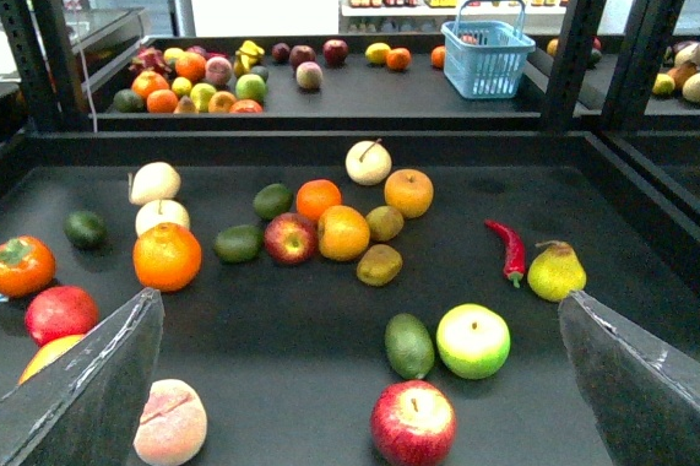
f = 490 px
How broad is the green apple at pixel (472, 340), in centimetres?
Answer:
8.3cm
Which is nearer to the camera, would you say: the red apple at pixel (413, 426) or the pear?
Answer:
The red apple
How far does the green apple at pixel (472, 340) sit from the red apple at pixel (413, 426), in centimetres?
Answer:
14.6cm
